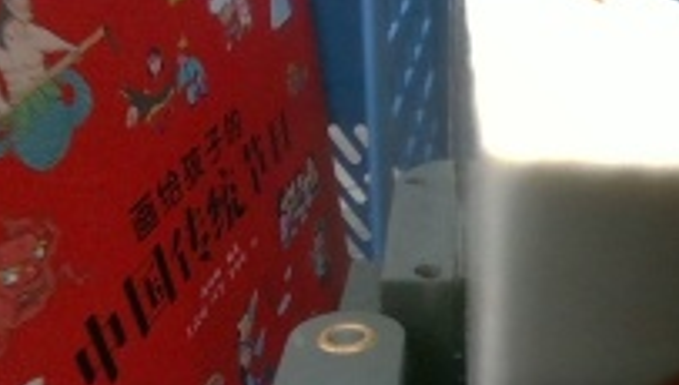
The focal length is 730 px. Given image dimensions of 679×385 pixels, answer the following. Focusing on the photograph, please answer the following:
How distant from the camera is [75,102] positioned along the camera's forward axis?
158 mm

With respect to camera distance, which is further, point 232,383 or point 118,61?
point 232,383

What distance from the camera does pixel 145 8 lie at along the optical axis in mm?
178

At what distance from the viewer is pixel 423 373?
0.263 ft

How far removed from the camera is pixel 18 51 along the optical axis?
0.470ft

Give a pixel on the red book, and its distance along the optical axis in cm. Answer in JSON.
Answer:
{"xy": [71, 155], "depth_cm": 15.9}

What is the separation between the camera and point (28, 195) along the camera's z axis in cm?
14.8

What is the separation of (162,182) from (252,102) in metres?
0.05

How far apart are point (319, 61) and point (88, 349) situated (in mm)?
152

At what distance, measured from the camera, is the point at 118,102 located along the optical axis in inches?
6.74

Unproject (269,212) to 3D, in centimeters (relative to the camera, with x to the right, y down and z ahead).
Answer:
(-2.2, 0.7, 24.8)

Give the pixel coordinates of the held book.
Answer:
(670, 236)

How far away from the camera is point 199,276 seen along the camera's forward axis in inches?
8.18

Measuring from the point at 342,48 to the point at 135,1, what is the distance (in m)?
0.12

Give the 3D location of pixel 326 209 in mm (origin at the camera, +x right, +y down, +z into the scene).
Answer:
(-4, 7, 298)

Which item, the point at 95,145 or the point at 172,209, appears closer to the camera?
the point at 95,145

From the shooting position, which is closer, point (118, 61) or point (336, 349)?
point (336, 349)

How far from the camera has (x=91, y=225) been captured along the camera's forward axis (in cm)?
16.6

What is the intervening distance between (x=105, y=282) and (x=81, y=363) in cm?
1.8
